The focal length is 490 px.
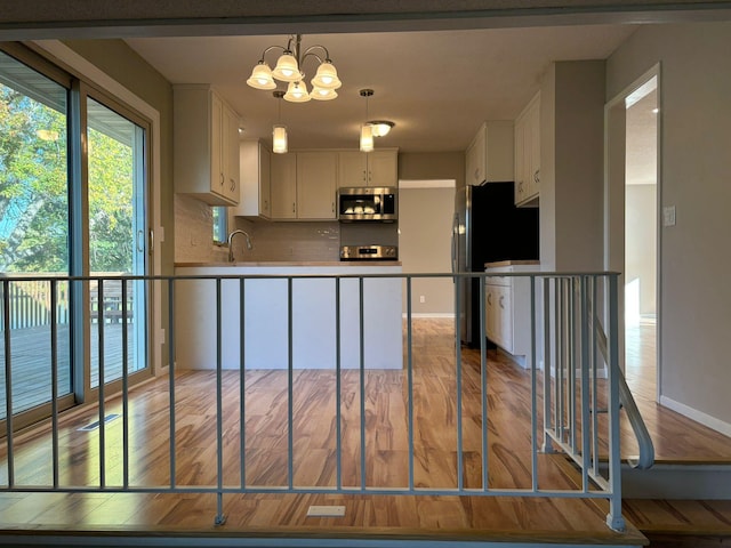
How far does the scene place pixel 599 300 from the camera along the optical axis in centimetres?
360

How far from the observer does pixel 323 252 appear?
6344 mm

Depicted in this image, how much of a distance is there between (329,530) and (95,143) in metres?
2.69

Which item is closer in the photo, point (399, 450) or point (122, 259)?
point (399, 450)

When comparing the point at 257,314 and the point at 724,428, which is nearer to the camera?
the point at 724,428

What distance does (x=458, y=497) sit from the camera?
1791mm

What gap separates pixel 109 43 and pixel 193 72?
0.75m

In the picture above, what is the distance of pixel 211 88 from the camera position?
399 centimetres

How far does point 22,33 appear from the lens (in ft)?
5.00

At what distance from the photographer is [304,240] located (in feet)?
20.8

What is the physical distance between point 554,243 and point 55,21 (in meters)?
3.22

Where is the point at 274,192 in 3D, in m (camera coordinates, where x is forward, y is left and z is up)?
(6.04, 1.11, 1.00)

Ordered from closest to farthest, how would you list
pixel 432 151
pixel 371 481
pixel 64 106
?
pixel 371 481, pixel 64 106, pixel 432 151

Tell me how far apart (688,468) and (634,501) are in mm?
261

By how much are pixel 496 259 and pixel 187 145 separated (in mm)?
3062

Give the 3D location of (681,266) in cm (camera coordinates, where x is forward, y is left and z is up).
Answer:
(268, -172, 4)

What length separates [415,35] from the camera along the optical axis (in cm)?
310

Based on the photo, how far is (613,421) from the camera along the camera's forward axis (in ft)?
5.17

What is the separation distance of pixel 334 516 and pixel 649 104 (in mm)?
4281

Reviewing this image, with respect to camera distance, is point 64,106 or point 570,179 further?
point 570,179

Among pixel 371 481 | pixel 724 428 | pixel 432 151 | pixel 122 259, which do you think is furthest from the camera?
pixel 432 151

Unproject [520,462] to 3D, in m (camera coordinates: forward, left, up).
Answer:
(2.07, -0.65, -0.79)

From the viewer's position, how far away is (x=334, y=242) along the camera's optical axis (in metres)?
6.34
